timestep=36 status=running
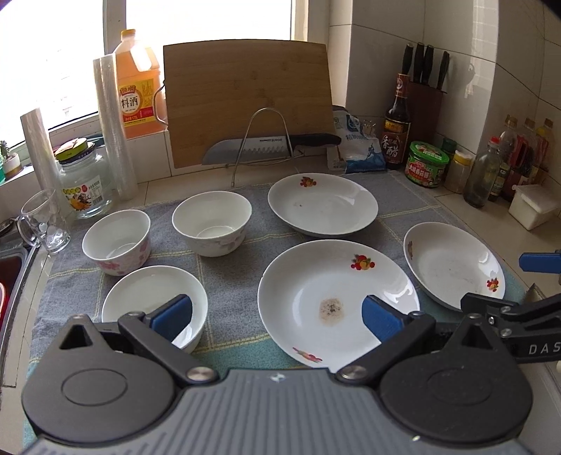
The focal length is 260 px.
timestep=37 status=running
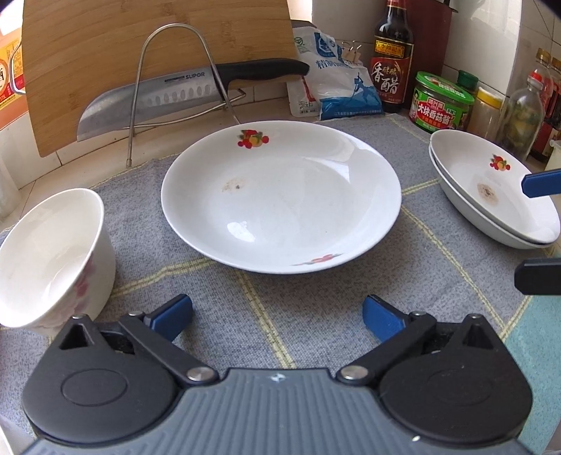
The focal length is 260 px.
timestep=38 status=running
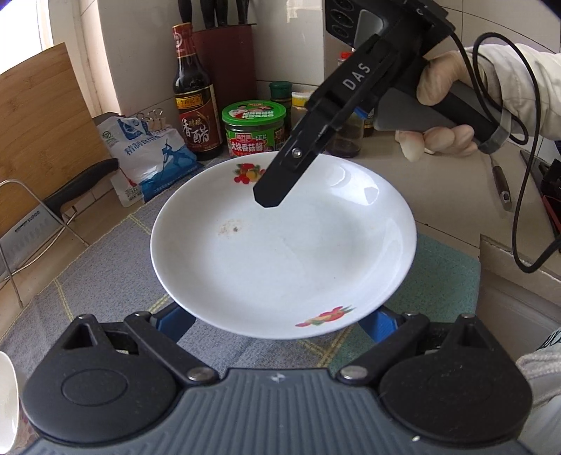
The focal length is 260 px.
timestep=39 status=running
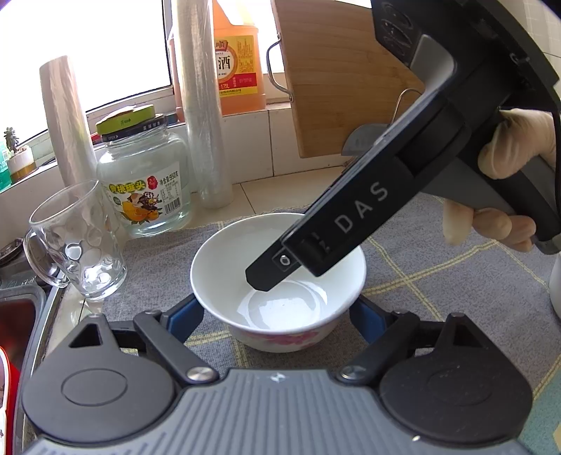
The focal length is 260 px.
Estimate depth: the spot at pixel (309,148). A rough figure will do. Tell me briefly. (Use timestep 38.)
127mm, roughly.
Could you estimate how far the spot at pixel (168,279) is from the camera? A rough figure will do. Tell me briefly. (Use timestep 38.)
Approximately 130mm.
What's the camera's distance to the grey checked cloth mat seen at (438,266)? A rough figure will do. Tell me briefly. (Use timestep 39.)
214mm from the camera.
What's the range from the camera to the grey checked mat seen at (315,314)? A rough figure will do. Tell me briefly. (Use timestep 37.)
I'd say 149mm.
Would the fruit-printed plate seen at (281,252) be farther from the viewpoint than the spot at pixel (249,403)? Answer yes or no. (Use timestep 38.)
Yes.
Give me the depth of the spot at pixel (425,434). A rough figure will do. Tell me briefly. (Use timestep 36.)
Depth: 34mm.
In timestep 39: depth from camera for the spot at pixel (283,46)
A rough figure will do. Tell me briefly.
It's roughly 272mm from the lens.
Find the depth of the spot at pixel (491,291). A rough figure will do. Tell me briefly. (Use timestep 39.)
I'd estimate 178mm.
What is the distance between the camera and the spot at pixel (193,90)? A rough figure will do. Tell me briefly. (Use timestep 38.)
That's 348mm.
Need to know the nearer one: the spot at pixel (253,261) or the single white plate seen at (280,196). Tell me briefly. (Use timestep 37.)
The nearer one is the spot at pixel (253,261).
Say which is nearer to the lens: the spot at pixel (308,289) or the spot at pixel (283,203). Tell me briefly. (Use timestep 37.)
The nearer one is the spot at pixel (308,289).
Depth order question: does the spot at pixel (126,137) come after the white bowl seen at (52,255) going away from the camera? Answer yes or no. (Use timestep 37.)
Yes.
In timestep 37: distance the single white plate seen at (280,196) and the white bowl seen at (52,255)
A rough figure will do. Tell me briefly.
They're about 197mm apart.
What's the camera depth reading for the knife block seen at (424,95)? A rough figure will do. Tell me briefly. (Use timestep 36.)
Somewhere near 504mm.
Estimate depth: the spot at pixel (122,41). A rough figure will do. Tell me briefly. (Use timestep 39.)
The camera is 325mm from the spot at pixel (122,41).
